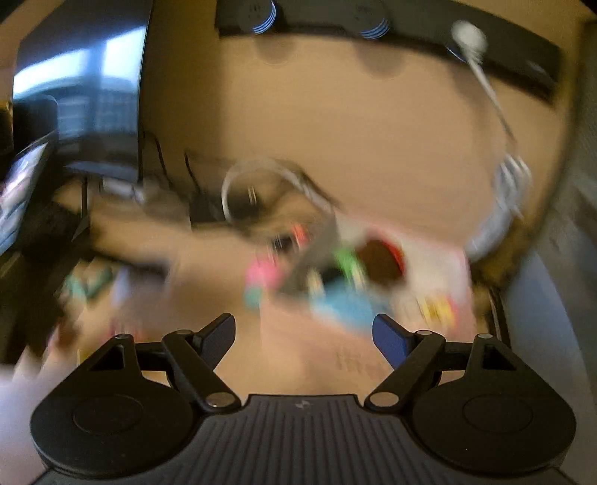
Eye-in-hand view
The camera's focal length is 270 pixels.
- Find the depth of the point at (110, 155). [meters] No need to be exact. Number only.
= 0.36
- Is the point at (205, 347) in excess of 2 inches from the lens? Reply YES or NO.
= YES
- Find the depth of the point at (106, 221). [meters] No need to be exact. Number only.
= 0.41
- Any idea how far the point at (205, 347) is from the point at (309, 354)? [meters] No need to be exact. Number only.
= 0.18
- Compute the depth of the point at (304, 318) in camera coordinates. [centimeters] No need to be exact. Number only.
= 23
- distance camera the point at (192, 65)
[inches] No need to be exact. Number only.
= 15
